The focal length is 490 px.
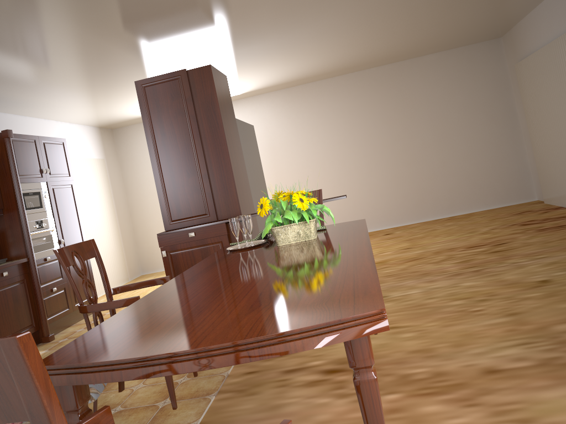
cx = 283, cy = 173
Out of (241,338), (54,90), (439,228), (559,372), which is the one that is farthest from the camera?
(439,228)

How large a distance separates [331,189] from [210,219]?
3.50 metres

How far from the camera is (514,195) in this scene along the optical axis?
284 inches

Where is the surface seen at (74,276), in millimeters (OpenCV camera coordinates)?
(-2251, 1122, 5271)

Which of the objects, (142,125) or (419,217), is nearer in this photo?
(419,217)

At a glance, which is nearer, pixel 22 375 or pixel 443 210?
pixel 22 375

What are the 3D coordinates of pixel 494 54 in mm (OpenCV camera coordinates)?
(3125, -1755, 7222)

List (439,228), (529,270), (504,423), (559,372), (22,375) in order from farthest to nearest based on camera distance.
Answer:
(439,228) > (529,270) > (559,372) > (504,423) > (22,375)

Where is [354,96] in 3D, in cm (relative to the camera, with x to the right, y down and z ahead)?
(110, -118, 752)

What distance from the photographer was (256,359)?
89cm

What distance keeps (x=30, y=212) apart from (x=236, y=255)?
3571 mm

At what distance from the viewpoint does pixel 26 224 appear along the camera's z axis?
4593 millimetres

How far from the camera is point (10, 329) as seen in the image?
4220 mm

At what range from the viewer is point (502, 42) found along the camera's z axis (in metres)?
7.20

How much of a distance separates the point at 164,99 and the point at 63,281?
2257 millimetres

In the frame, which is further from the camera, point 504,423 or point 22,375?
point 504,423

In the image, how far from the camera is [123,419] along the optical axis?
2.49 meters

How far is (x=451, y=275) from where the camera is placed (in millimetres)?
3989

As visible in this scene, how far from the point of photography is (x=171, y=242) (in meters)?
4.27

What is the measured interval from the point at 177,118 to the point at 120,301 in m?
2.64

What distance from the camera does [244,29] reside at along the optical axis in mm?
4425

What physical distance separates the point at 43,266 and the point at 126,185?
10.9 ft

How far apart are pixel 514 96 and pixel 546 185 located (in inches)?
57.9
